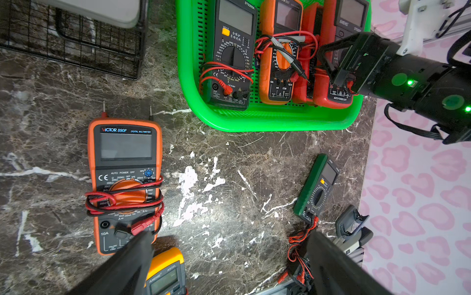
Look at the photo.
Q: If this image were projected onto a thin translucent screen, which side of the red multimeter located at (x=344, y=14) would the orange meter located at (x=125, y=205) seem to be on, right or left, to someone standing behind the screen?
A: right
Q: If the camera pans steadily, which direction, right or left, keeps the red multimeter located at (x=344, y=14) in view the longest?
A: right
Q: Does the orange meter come after or before the image centre in a left-to-right scan?
A: before
Q: Which direction should the black multimeter located at (x=316, y=191) be pushed, away from the camera or toward the camera, so it ends up the same distance from the lens as the orange multimeter located at (x=280, y=12)?
A: toward the camera
Q: If the picture were flipped upside down, would the orange multimeter located at (x=280, y=12) be above the black multimeter located at (x=316, y=191)?
A: no
Q: To bring the orange multimeter located at (x=280, y=12) and the gripper together by moving only the gripper, which way should it go in the camera view: right or left?
A: right
